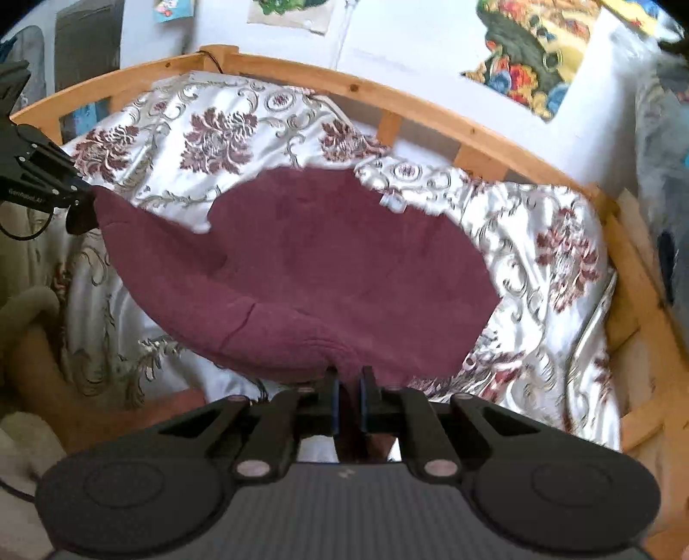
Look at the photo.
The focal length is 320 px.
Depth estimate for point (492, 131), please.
about 57.6 cm
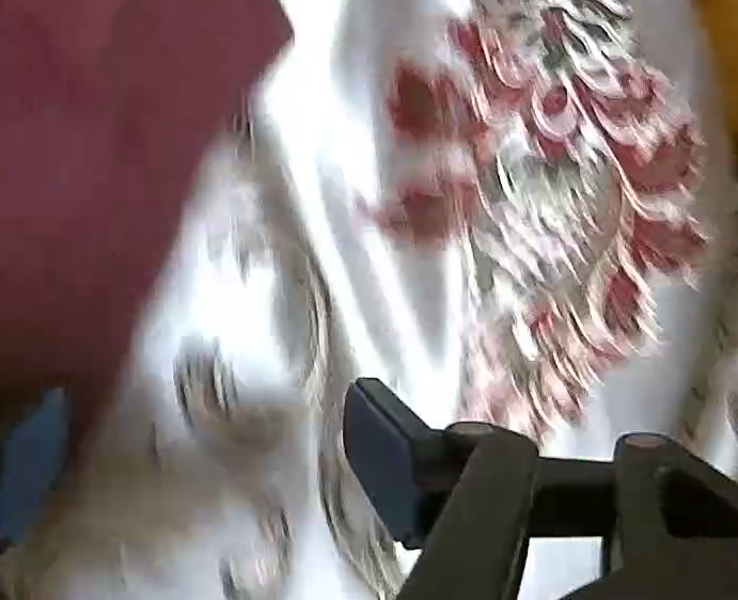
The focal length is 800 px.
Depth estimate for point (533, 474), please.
about 9.1 cm
